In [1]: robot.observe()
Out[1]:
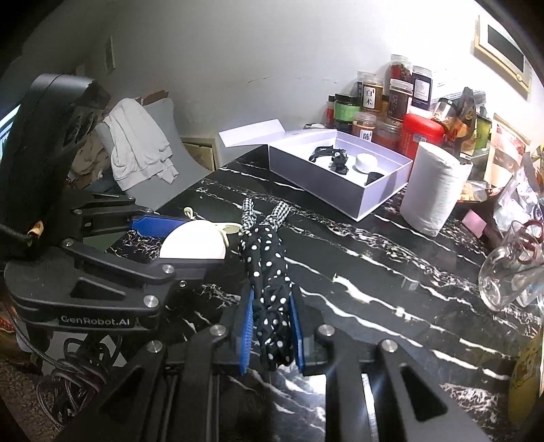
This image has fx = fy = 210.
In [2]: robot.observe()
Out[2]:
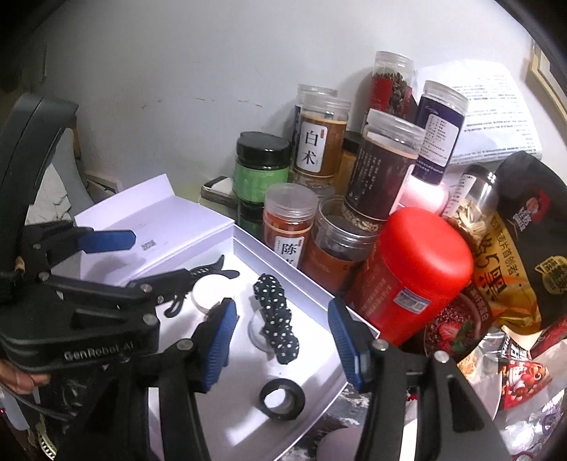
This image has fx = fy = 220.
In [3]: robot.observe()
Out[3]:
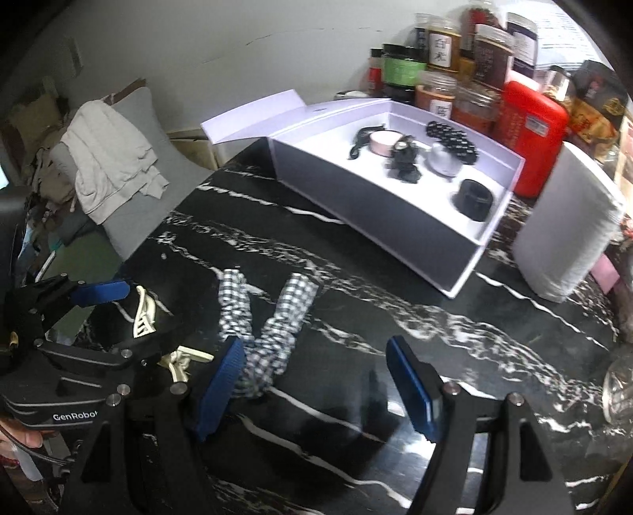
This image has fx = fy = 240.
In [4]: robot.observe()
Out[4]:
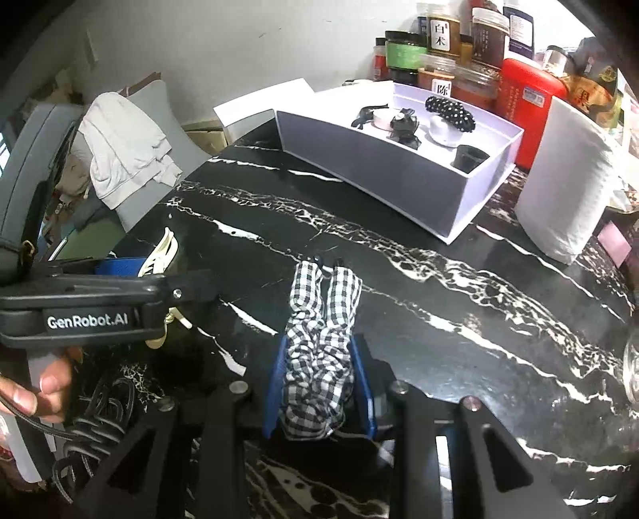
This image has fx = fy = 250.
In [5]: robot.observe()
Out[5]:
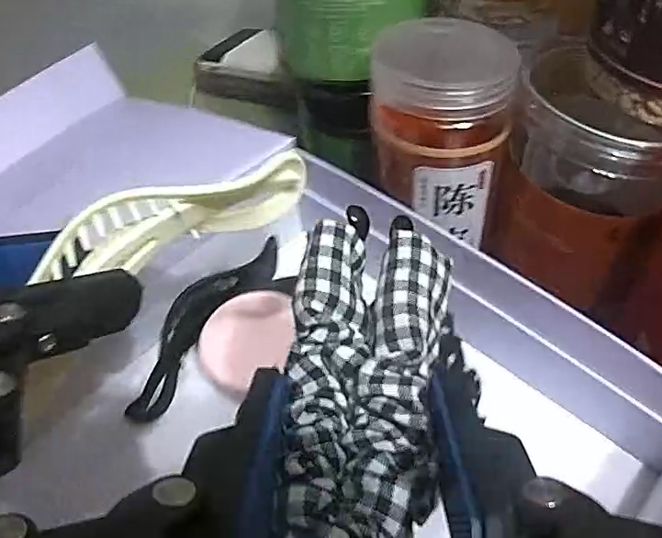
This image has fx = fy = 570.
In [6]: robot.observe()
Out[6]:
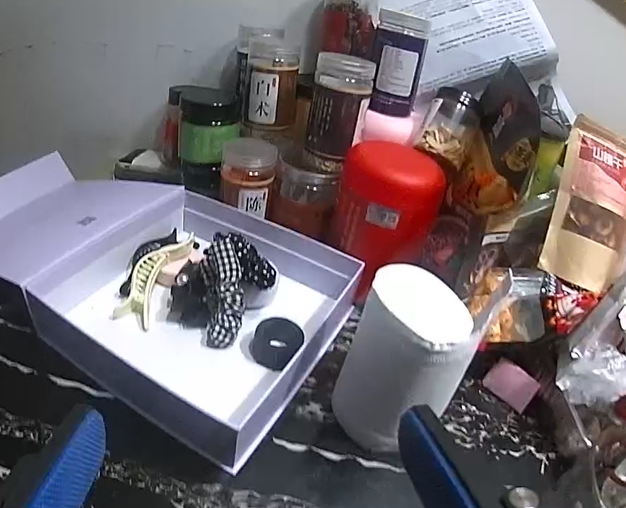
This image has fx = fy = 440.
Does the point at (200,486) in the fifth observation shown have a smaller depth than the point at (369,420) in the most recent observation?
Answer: yes
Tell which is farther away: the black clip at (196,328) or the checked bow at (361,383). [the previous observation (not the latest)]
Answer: black clip
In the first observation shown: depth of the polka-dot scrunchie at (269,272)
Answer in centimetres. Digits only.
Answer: 11.5
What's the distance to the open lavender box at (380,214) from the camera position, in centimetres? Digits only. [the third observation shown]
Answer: 18.0
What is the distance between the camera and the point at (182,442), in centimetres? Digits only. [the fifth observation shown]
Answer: 23.2
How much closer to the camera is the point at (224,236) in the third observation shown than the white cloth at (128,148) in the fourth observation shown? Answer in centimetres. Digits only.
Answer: 33.4
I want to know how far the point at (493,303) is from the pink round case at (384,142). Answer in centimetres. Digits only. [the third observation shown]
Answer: 23.2
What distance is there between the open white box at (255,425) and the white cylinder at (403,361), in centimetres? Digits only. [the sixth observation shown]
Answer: 11.2
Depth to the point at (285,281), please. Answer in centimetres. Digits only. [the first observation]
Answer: 11.3
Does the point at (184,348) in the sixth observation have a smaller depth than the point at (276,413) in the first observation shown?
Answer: no
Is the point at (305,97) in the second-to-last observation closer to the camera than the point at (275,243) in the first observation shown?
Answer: no
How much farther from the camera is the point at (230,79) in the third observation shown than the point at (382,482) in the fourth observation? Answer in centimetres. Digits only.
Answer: 44.0
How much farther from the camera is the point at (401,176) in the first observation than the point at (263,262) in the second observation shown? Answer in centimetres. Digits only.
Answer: 7.2
